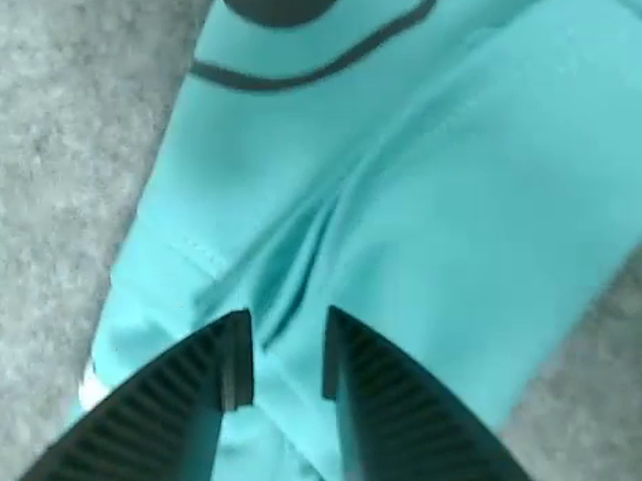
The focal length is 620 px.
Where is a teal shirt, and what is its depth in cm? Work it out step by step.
Location: (470, 166)
Edges: (178, 98), (623, 261)
Apparent span = sqrt((623 - 178)^2 + (261 - 98)^2) = 474 px
True span: about 11.9 cm
Depth = focal length * true span / apparent span = 620 * 11.9 / 474 = 15.6 cm
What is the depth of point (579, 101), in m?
0.15
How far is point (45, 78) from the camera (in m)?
0.17
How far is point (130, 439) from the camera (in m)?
0.09
